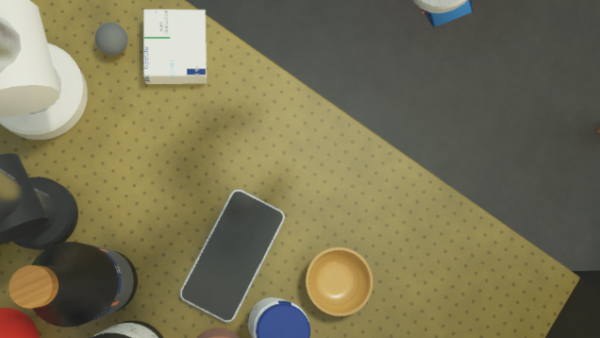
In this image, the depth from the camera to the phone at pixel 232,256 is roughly 717 millimetres.
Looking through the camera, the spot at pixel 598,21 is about 1773 millimetres away.
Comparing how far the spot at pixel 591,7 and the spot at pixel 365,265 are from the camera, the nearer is the spot at pixel 365,265.
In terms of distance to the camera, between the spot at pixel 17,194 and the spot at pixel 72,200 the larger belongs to the spot at pixel 72,200.
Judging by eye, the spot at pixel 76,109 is 699 millimetres from the camera.
